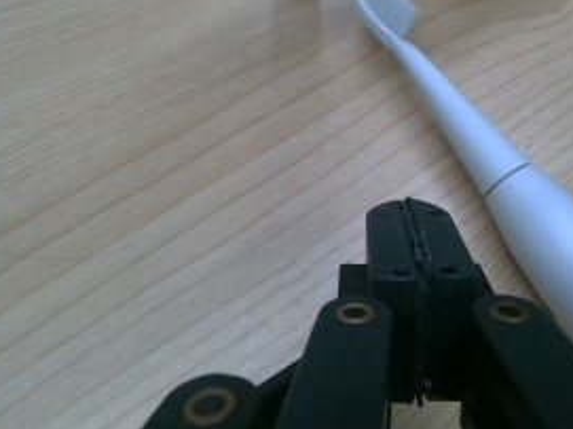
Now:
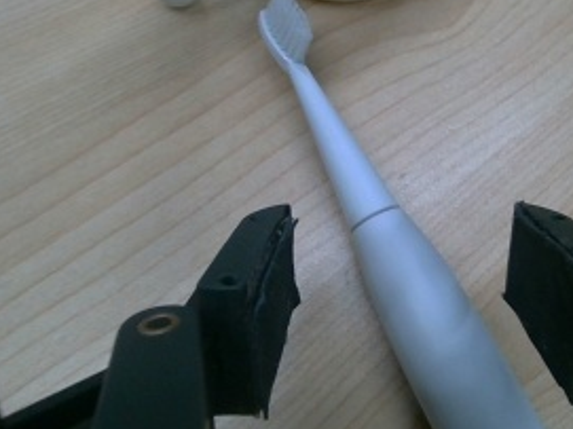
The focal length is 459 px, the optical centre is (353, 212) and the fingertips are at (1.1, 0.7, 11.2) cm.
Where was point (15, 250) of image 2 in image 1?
[140, 211]
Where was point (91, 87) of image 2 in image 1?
[210, 58]
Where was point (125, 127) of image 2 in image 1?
[246, 96]
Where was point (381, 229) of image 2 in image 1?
[522, 184]
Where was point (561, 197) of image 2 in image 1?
out of view
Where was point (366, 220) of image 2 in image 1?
[503, 180]
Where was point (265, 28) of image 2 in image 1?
[365, 7]
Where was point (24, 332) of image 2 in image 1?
[153, 294]
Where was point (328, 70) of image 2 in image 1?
[443, 48]
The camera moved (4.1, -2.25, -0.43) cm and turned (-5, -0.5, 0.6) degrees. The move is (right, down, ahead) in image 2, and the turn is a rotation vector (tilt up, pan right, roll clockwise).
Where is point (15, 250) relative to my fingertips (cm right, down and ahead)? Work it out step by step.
In image 1: (140, 211)
Lens distortion: small
Corrected for the turn = (140, 211) rotated by (5, 0.5, -0.6) degrees = (144, 173)
Shift in x = 144 - 15 = 129 px
Pixels from centre = 144 - 353 = -209 px
Depth = (focal length * move right - pixels from centre * move ahead) / shift = (459 * 4.1 - (-209) * (-0.43)) / 129 = (1881.9 - 89.87) / 129 = 1792.03 / 129 = 13.9 cm
Right of the camera = (x - centre x) * depth / focal length = (15 - 353) * 13.9 / 459 = -10.2 cm
Down from the camera = (y - centre y) * depth / focal length = (250 - 212) * 13.9 / 459 = 1.2 cm
Offset = (right, down, depth) - fingertips = (-10.2, 1.2, 13.9) - (1.1, 0.7, 11.2) = (-11.3, 0.5, 2.7) cm
If I closed now, would that point be between the fingertips? no
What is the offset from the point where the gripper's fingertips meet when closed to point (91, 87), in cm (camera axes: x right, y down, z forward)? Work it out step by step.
In image 1: (210, 58)
Lens distortion: small
Corrected for the turn = (210, 58) rotated by (5, 0.5, -0.6) degrees = (208, 14)
Shift in x = 208 - 91 = 117 px
Pixels from centre = 208 - 353 = -145 px
Depth = (focal length * move right - pixels from centre * move ahead) / shift = (459 * 4.1 - (-145) * (-0.43)) / 117 = (1881.9 - 62.35) / 117 = 1819.55 / 117 = 15.6 cm
Right of the camera = (x - centre x) * depth / focal length = (91 - 353) * 15.6 / 459 = -8.9 cm
Down from the camera = (y - centre y) * depth / focal length = (87 - 212) * 15.6 / 459 = -4.2 cm
Offset = (right, down, depth) - fingertips = (-8.9, -4.2, 15.6) - (1.1, 0.7, 11.2) = (-10.0, -4.9, 4.4) cm
If I closed now, would that point be between the fingertips? no
